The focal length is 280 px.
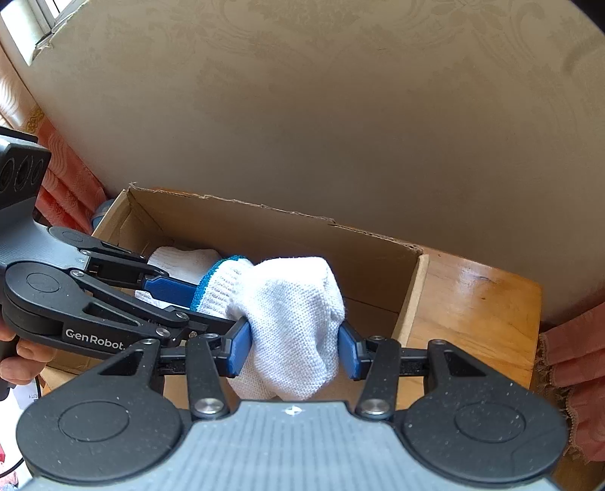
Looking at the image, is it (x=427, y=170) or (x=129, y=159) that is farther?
(x=129, y=159)

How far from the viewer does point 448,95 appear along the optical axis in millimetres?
253

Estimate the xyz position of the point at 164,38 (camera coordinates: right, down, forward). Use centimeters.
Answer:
(-20.3, -34.5, 30.2)

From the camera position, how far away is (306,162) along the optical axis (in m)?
0.461

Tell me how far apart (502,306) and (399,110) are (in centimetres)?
26.1

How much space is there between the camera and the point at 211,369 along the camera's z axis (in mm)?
74

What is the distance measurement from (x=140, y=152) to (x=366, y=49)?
619 millimetres

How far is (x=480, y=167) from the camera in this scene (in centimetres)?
31.5

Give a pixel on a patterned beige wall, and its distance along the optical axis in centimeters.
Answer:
(340, 113), 34.8 centimeters

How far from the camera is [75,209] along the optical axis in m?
0.854

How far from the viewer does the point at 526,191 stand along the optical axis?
11.76 inches

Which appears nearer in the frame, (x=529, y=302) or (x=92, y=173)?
(x=529, y=302)

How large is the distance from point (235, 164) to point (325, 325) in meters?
0.492

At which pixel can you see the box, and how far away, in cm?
[378,272], 17.4 cm

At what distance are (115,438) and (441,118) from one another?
39.2cm

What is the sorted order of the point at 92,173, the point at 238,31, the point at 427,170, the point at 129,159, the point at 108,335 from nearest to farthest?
the point at 108,335, the point at 238,31, the point at 427,170, the point at 129,159, the point at 92,173

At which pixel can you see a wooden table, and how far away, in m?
(473, 302), 0.221 m

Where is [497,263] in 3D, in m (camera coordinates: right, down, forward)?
(0.413, 0.010, 0.463)

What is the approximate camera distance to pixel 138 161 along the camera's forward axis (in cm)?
67.3

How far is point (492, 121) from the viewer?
9.79 inches
